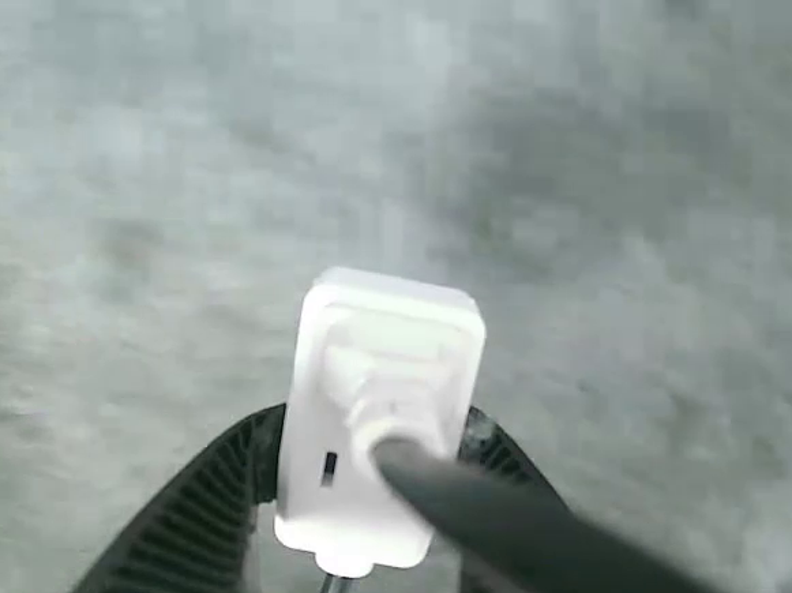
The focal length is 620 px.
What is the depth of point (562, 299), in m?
0.184
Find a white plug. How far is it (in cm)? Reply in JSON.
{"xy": [389, 346], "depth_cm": 10.2}
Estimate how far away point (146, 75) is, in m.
0.162
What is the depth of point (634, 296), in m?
0.183
